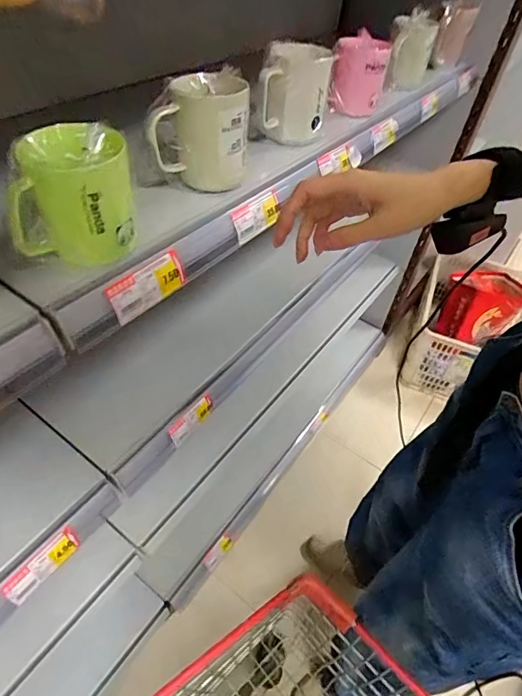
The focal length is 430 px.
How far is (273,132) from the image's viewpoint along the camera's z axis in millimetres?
600

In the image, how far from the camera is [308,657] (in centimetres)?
71.9

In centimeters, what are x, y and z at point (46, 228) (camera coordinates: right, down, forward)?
(-18.2, -10.2, 36.4)

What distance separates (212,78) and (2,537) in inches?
26.44

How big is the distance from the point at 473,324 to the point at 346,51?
4.244ft

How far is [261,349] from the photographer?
761mm

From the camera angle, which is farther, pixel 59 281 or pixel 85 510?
pixel 85 510

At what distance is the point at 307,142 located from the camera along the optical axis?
2.053 ft

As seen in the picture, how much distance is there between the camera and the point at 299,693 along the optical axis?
69.2 centimetres

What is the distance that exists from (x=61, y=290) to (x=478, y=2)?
1.099m

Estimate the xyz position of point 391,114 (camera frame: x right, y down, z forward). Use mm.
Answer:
(231, -414, 757)

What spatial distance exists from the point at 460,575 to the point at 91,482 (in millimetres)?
540

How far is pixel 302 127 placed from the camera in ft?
2.002

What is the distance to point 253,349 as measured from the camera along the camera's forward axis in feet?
2.451

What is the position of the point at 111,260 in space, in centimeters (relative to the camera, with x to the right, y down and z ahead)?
(-14.0, -8.2, 40.1)

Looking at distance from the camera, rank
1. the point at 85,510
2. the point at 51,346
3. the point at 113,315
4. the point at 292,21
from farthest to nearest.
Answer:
1. the point at 292,21
2. the point at 85,510
3. the point at 113,315
4. the point at 51,346

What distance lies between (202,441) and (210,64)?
31.21 inches

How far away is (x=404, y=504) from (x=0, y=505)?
2.265 ft

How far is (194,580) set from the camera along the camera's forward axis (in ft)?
3.460

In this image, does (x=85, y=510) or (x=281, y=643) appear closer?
(x=85, y=510)

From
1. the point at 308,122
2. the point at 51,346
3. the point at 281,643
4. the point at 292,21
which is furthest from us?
the point at 292,21

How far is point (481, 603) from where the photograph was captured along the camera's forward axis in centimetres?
50.9

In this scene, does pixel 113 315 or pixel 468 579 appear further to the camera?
pixel 468 579
